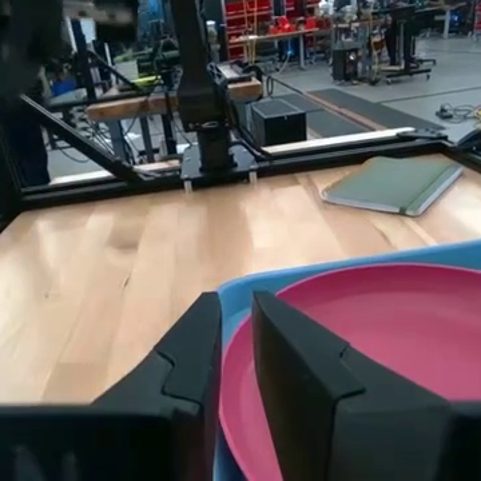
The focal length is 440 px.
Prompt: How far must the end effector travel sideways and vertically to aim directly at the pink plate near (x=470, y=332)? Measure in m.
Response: Right: 0.19 metres, down: 0.12 metres

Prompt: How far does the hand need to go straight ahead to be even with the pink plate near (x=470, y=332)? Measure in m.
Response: 0.18 metres

